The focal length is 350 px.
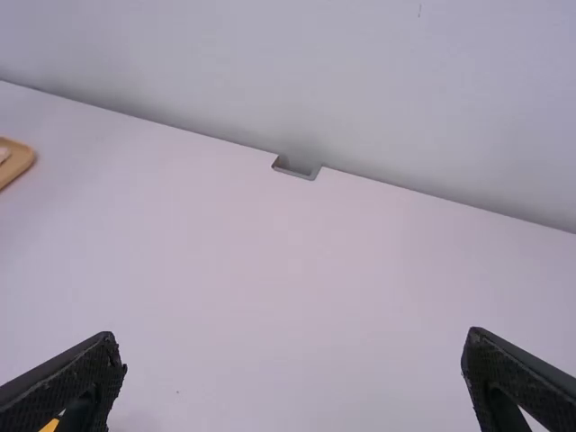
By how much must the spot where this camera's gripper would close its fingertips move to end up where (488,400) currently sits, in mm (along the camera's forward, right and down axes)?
(-12, 46, 8)

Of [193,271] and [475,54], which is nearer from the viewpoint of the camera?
[475,54]

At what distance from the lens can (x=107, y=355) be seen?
0.295ft

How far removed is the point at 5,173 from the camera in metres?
0.50

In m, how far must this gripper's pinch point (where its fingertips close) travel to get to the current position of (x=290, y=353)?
0.25

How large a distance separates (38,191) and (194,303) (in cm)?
30.2

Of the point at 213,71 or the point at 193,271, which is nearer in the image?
the point at 193,271

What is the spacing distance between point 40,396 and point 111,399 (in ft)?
0.09

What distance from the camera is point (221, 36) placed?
0.43m

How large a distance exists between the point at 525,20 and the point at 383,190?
0.22m

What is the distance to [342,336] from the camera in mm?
337

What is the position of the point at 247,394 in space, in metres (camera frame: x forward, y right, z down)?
(0.308, -0.037, 0.153)

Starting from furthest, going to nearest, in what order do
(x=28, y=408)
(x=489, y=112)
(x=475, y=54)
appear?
(x=489, y=112) → (x=475, y=54) → (x=28, y=408)

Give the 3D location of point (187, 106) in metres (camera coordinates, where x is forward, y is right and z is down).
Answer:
(0.545, -0.157, -0.176)

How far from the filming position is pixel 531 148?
0.37 m

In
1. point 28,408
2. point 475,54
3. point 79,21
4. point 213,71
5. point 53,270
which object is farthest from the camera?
point 79,21

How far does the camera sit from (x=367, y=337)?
33.5cm

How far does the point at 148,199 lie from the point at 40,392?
16.66 inches

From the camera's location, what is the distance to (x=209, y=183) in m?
0.47

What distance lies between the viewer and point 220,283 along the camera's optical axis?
1.244 feet

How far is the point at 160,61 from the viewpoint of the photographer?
1.652 ft

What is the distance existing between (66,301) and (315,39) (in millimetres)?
392

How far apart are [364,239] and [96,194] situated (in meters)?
0.36

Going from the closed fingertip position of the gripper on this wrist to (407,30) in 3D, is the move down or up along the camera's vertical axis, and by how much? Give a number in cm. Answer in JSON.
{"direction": "up", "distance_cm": 22.0}

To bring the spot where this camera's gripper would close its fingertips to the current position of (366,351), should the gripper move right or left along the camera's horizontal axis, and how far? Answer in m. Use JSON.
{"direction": "right", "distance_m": 0.071}

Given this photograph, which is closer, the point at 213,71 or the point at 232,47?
the point at 232,47

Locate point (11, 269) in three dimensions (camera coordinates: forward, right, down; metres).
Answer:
(0.403, -0.321, 0.057)
